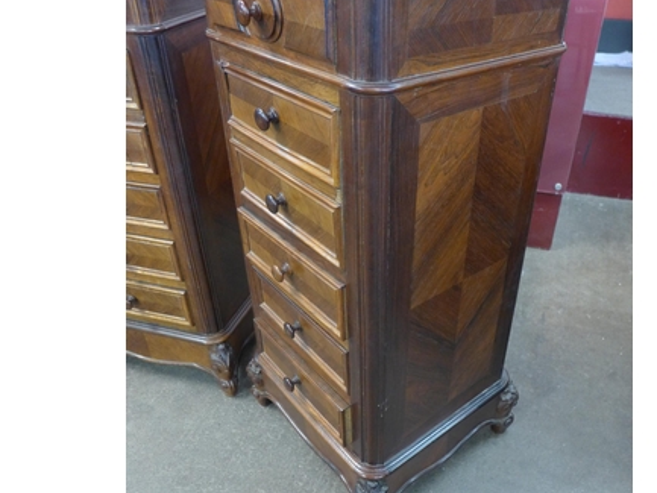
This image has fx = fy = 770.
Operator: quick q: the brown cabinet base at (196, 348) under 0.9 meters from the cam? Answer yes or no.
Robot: no
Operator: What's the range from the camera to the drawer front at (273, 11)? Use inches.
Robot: 38.5
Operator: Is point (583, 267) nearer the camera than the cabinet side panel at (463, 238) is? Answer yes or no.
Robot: no
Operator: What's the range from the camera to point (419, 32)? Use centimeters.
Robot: 92.7
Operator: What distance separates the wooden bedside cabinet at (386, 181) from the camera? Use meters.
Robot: 0.990
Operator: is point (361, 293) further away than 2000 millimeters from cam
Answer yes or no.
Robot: no
